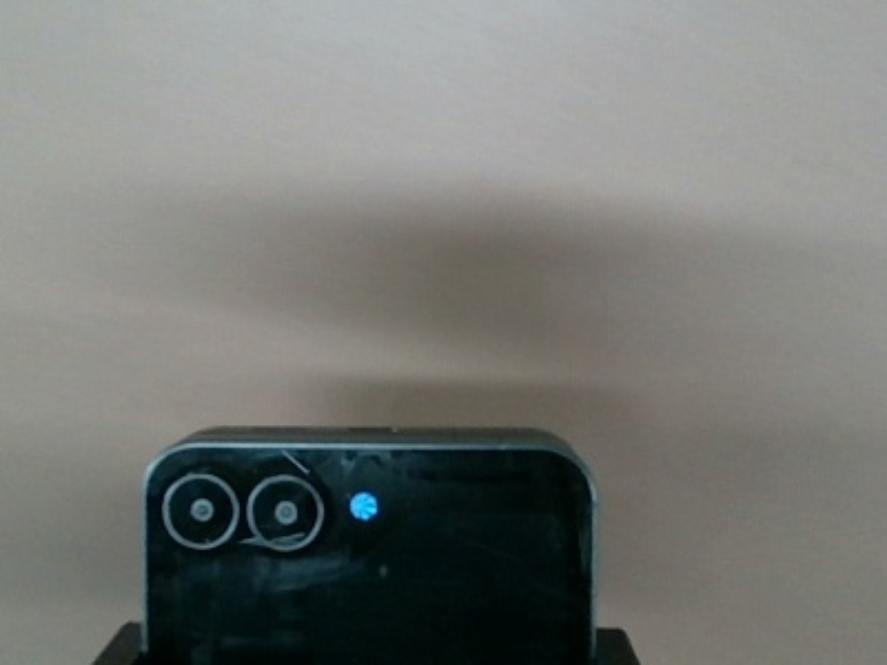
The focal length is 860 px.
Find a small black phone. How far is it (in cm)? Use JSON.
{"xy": [369, 599], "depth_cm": 13.1}
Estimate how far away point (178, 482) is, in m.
0.131
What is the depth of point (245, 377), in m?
0.232
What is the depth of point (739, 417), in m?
0.230
